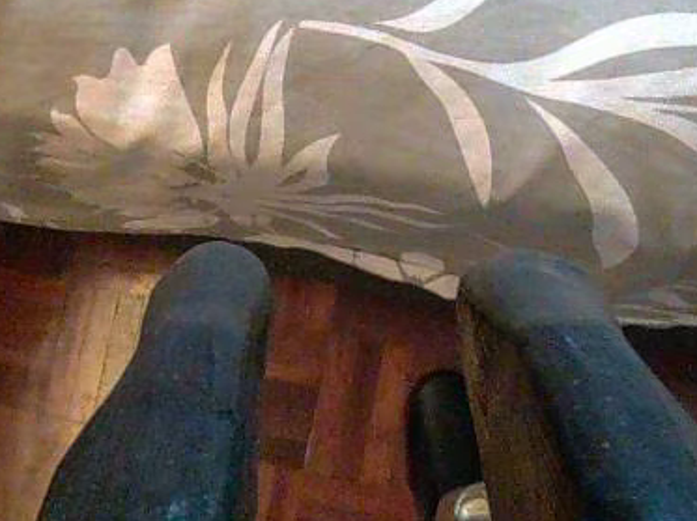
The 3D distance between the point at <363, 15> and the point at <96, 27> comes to 95 millimeters.
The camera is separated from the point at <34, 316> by 673 millimeters.
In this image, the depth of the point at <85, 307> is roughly 671 millimeters.
